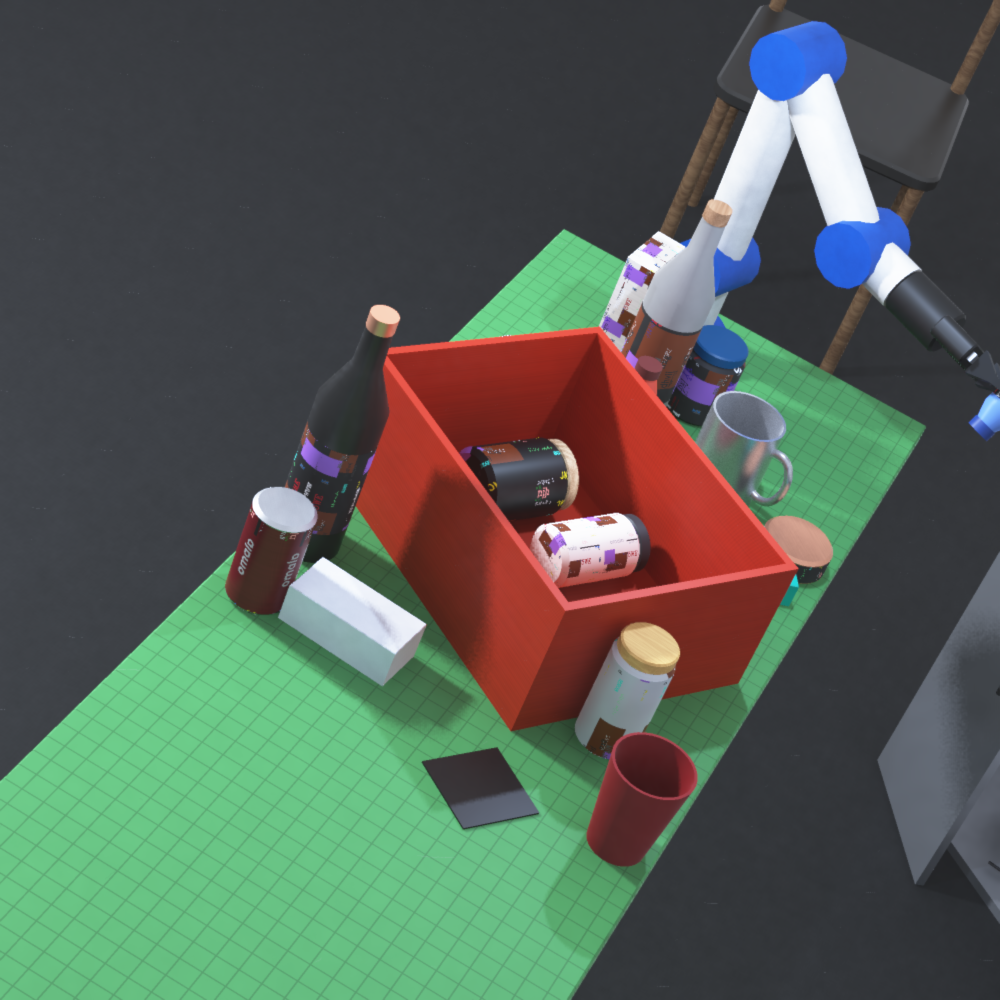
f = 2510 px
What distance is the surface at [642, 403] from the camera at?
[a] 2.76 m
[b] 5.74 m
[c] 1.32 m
a
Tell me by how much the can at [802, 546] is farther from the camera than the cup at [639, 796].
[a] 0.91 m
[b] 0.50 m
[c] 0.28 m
b
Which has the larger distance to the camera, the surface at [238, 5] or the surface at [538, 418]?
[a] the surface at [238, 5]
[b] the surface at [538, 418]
a
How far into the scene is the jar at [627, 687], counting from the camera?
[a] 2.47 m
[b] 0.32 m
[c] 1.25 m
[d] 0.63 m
a
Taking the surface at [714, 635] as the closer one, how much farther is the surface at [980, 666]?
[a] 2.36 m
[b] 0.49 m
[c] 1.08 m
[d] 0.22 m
c
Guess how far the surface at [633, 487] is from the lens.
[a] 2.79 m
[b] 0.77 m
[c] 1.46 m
a
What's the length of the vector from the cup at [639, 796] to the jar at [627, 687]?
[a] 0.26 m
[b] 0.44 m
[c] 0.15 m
c
